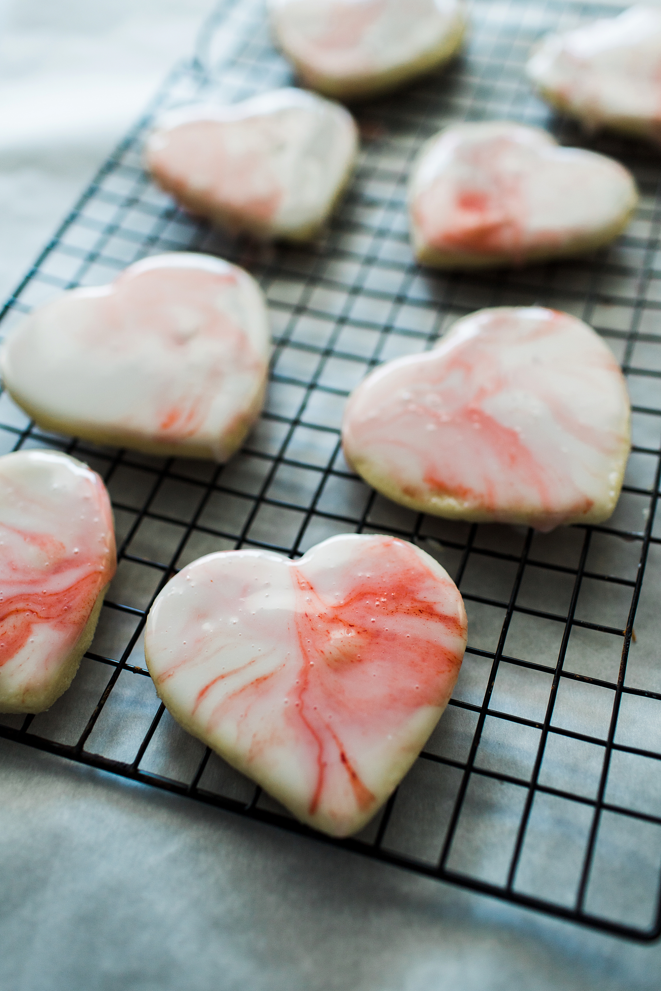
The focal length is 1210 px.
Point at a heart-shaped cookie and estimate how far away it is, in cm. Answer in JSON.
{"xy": [311, 666], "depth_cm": 27.1}
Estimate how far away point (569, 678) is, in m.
0.287
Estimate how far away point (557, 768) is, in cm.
27.7
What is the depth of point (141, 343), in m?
0.330
